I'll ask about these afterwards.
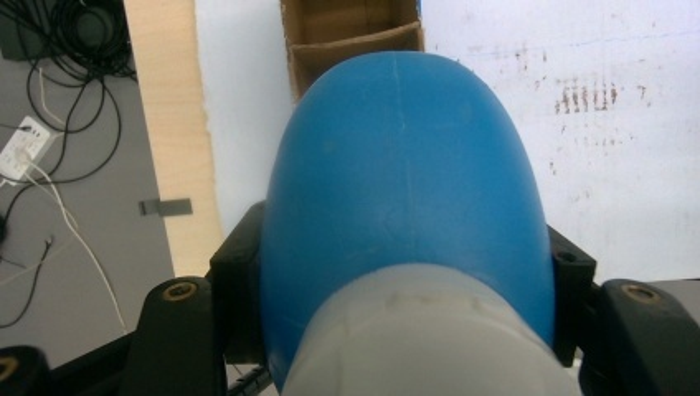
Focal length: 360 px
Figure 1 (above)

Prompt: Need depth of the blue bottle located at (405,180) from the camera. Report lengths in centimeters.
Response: 7.2 cm

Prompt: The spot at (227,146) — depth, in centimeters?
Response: 45.2 cm

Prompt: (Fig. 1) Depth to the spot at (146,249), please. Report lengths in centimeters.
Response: 119.0 cm

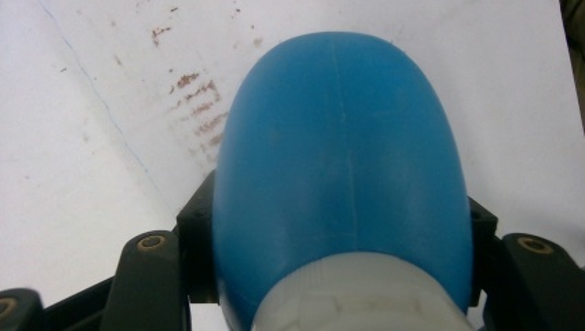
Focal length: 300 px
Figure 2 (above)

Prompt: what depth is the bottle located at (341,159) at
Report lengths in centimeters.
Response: 7.1 cm

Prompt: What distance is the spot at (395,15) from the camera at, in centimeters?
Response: 19.3 cm

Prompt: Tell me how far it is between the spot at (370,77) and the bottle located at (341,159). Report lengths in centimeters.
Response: 2.5 cm

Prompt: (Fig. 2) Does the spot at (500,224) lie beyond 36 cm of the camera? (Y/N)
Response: N

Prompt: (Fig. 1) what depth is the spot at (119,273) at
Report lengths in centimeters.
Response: 120.6 cm

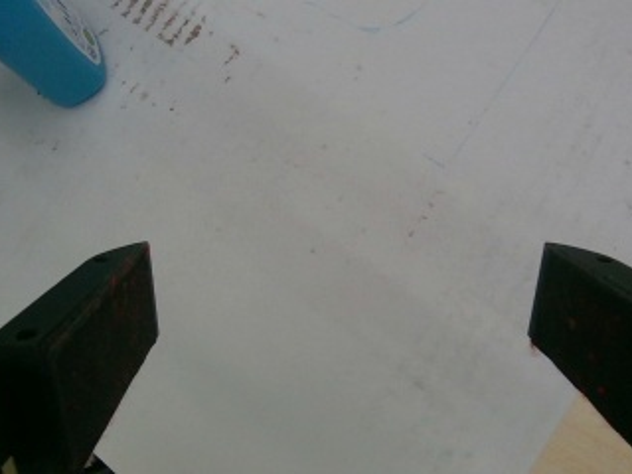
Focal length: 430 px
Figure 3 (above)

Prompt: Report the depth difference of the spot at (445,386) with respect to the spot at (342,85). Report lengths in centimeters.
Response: -5.2 cm

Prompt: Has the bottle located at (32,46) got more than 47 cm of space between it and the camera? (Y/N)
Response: N

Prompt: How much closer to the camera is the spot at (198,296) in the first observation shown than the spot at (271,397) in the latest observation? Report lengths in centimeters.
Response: 19.1 cm

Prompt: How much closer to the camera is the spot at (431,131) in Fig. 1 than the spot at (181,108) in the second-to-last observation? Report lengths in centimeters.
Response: 13.3 cm

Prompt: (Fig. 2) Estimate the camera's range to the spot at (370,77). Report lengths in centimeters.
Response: 7.9 cm

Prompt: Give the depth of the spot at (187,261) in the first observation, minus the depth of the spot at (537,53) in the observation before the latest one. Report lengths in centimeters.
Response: 29.6 cm

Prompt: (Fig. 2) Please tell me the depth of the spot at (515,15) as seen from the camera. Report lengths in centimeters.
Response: 19.2 cm

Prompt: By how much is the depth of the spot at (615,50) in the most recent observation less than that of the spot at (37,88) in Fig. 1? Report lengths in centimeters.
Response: 82.0 cm

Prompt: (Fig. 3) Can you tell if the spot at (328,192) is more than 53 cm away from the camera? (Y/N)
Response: N

